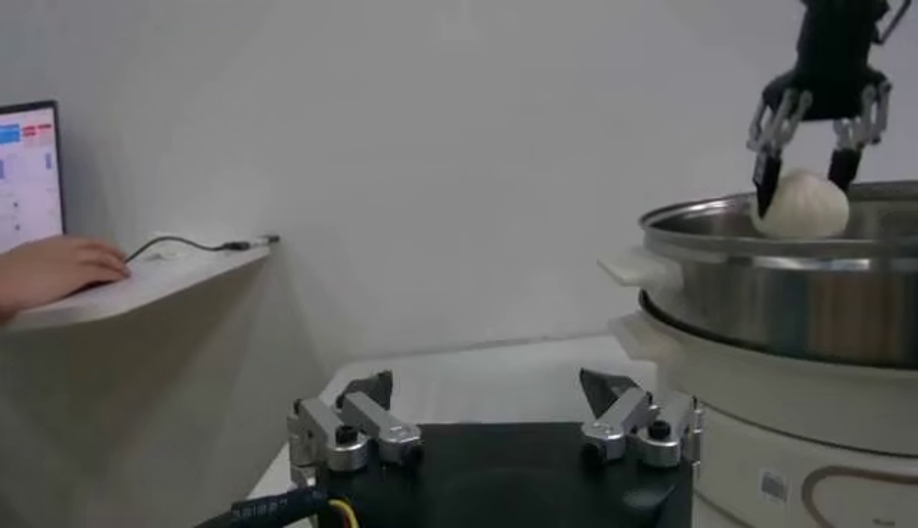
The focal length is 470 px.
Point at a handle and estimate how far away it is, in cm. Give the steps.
Location: (639, 269)
Edges: (600, 268), (680, 268)
Apparent span = 680 - 600 = 80 px
Real span: about 6.2 cm
Distance = focal length * real span / apparent span = 470 * 6.2 / 80 = 36.4 cm
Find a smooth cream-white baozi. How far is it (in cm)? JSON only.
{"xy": [808, 213], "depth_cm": 41.6}
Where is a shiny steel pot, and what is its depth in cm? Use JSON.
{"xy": [808, 299], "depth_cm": 26.7}
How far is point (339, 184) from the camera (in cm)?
72.6
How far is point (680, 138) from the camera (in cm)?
68.8
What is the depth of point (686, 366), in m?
0.342
